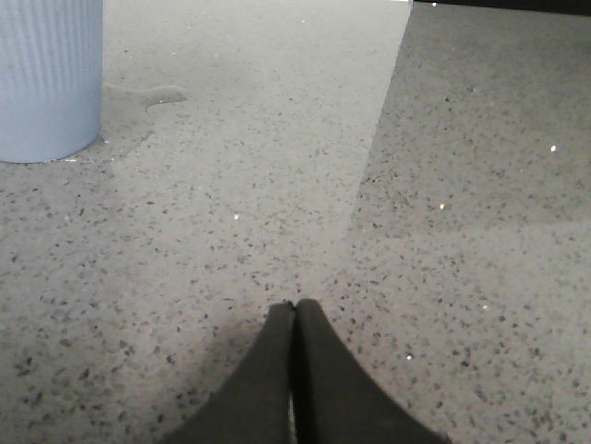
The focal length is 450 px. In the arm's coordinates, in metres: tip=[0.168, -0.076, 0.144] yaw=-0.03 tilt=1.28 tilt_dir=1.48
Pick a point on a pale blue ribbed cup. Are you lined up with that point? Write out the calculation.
Pale blue ribbed cup: at (50, 37)
Going straight down, the gripper lands at: (280, 414)
Offset right in the picture ~ -0.100 m
Offset up in the picture ~ 0.102 m
Picture right, in the arm's axes = (cos(yaw), sin(yaw)) = (cos(-0.03), sin(-0.03)) = (1.000, -0.030)
Picture up, in the arm's axes = (-sin(yaw), cos(yaw)) = (0.030, 1.000)
Move = offset right * picture right + offset up * picture up = -0.100 * (1.000, -0.030) + 0.102 * (0.030, 1.000) = (-0.097, 0.105) m
New position = tip + move = (0.168, -0.076) + (-0.097, 0.105) = (0.071, 0.029) m
Length of the move = sqrt((-0.097)**2 + 0.105**2) = 0.143 m
Lined up (within 0.02 m)? 0.143 >= 0.02, so no
